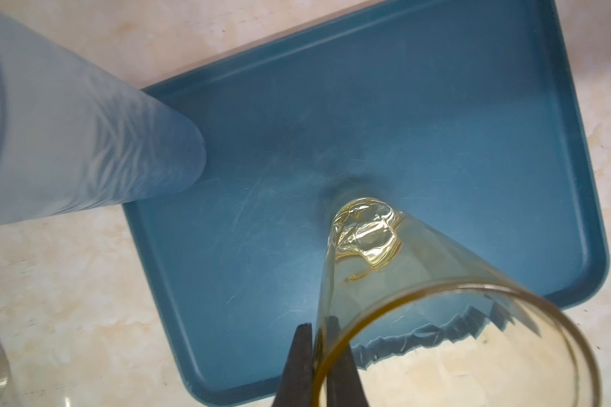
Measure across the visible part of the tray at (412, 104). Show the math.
Actual span: about 38.1 cm
Edges: (139, 253), (581, 121)
Span in pixels = sqrt((581 - 139)^2 + (253 - 121)^2) = 461 px
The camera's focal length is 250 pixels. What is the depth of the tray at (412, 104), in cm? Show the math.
Distance from the camera = focal length * actual span / span in pixels = 250 * 38.1 / 461 = 20.7 cm
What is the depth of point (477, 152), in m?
0.211
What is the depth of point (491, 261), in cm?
21.8
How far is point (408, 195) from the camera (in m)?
0.215
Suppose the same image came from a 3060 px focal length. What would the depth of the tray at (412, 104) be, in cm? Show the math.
Distance from the camera = focal length * actual span / span in pixels = 3060 * 38.1 / 461 = 252.9 cm
